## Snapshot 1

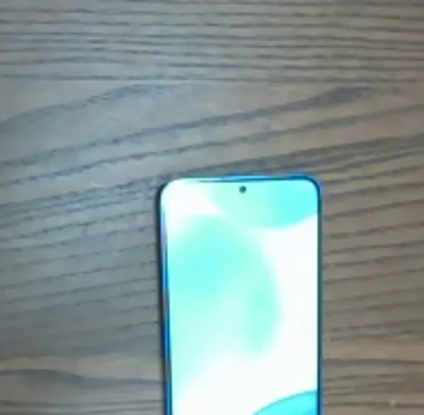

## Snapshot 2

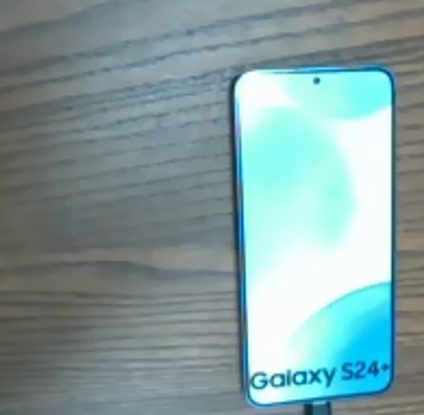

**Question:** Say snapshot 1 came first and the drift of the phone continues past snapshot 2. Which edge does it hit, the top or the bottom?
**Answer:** the top

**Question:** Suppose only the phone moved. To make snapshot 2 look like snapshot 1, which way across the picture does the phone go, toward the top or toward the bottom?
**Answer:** toward the bottom

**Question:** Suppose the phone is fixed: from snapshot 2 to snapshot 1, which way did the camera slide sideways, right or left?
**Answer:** right

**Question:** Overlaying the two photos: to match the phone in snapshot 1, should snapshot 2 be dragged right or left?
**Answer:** left

